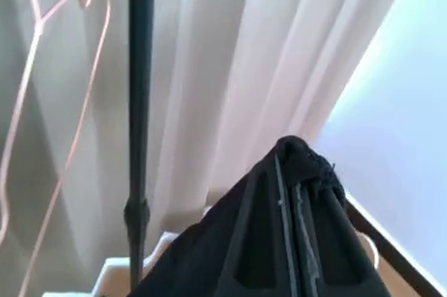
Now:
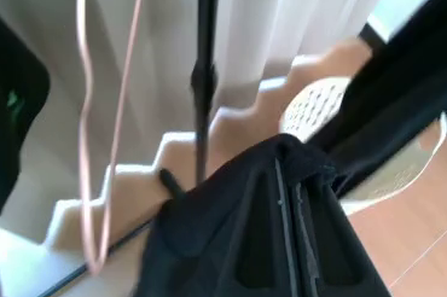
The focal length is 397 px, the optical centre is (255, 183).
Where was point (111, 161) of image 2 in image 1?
[46, 288]
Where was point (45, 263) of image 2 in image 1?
out of view
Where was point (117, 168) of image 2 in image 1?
out of view
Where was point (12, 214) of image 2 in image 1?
out of view
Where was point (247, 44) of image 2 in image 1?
[191, 176]
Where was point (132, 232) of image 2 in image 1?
out of view
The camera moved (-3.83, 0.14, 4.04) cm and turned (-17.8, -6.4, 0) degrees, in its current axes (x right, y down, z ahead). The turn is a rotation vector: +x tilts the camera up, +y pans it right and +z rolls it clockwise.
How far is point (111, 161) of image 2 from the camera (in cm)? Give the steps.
In image 1: (46, 288)
Lens distortion: small
With the camera's turn undone = (46, 288) rotated by (17.8, 6.4, 0) degrees = (105, 160)
Disparity in x = 105 - 111 = -6 px, too small to triangulate
Depth ≈ 123.8 cm
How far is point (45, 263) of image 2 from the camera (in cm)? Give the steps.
In image 1: out of view, so can't triangulate
Depth ≈ 119.2 cm
